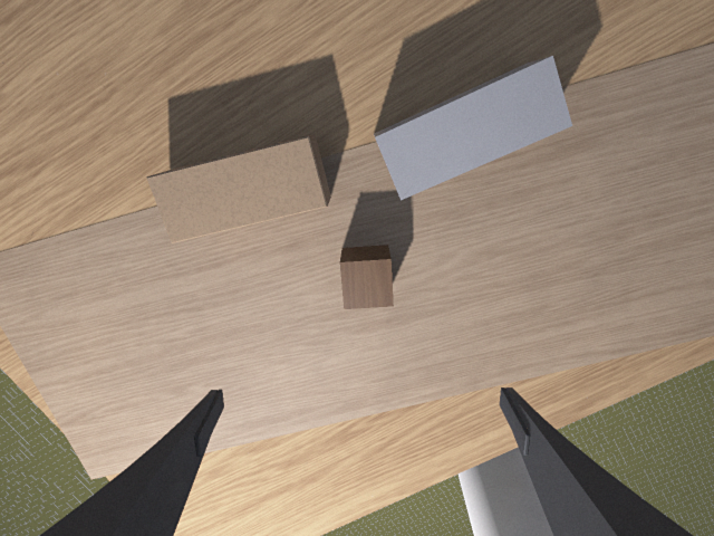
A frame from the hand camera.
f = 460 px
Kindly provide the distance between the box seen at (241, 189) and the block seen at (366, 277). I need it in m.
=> About 0.097 m apart.
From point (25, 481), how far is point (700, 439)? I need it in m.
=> It's about 2.162 m.
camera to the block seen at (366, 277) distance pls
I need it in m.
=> Close to 0.302 m.
